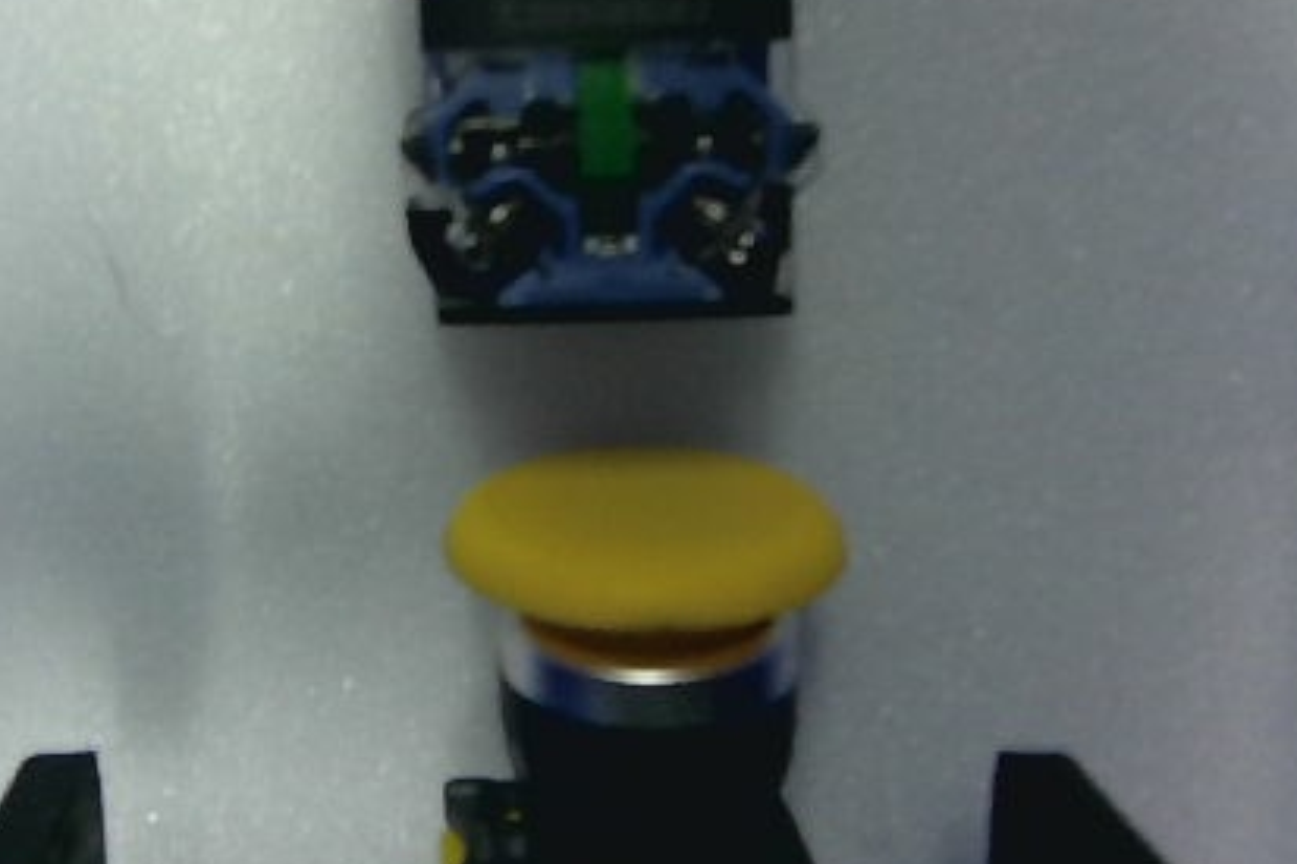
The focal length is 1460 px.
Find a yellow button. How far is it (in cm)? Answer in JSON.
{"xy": [617, 538], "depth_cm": 14.1}
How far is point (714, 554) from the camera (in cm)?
13.7
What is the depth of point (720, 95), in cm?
13.1
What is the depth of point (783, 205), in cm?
13.3
